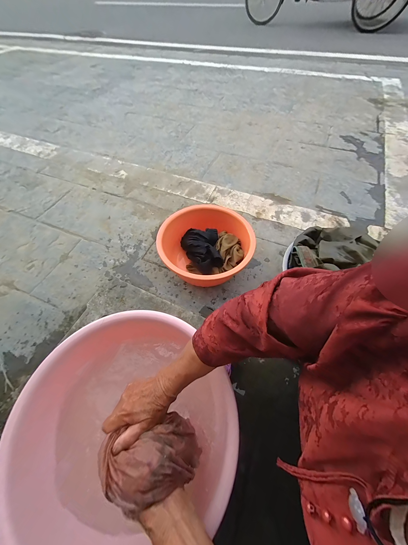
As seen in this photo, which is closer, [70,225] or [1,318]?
[1,318]

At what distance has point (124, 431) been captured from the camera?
1.077 ft

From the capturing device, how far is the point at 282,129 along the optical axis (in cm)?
147.6

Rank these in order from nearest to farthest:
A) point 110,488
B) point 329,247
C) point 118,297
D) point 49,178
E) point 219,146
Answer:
point 110,488 < point 329,247 < point 118,297 < point 49,178 < point 219,146

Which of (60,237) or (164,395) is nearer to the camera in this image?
(164,395)

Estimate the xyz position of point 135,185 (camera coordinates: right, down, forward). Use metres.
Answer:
(-0.384, -0.486, 1.134)

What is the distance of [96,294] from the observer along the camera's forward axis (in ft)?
2.35

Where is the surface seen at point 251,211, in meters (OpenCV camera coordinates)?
(0.234, -0.303, 1.008)

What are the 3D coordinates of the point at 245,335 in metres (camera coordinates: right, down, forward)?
(0.063, 0.095, 0.307)

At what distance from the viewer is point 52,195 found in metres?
1.10

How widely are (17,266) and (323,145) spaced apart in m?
1.85

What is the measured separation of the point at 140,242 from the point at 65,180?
709 millimetres

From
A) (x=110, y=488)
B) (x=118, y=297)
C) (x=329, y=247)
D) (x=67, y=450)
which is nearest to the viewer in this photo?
(x=110, y=488)

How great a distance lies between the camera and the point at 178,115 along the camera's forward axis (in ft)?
5.40

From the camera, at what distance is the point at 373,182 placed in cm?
113.3

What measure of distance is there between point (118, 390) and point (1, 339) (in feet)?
1.68

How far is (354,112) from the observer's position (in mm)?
1605

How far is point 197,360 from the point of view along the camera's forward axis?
13.55 inches

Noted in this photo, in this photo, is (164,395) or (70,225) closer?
(164,395)

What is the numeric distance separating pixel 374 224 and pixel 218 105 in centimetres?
158.6

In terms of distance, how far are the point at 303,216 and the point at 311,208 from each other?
3.04 inches

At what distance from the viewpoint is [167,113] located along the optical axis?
168.7cm

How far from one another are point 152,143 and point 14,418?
154.9cm
